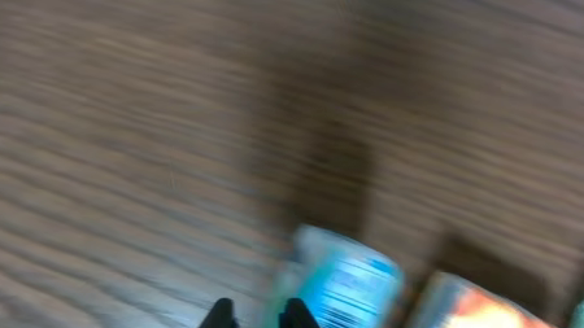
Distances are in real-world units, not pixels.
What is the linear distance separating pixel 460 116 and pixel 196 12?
12.9 centimetres

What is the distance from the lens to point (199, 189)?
0.613ft

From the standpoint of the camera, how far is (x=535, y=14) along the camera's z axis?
7.87 inches

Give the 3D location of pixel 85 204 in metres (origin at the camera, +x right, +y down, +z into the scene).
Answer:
(-0.095, 0.018, 0.184)

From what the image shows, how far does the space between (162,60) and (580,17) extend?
0.622 feet

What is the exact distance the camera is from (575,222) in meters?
0.193

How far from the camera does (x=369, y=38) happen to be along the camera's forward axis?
0.642 ft

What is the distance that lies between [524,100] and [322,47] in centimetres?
9.3

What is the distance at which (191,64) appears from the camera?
192mm

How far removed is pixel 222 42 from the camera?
193 mm

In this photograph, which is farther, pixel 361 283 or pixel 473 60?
pixel 473 60

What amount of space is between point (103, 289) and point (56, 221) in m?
0.038

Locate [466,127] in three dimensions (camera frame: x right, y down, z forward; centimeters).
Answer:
(7.7, -1.6, 19.4)

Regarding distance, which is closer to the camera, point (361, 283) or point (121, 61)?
point (361, 283)

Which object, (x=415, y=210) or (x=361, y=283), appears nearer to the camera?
(x=361, y=283)

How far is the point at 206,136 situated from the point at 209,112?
0.037ft

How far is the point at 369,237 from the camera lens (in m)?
0.188

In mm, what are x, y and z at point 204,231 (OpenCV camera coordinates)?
(-39, 30, 185)

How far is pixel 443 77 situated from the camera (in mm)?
196

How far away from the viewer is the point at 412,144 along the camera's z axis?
0.193 metres

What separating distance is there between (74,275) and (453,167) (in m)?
0.177
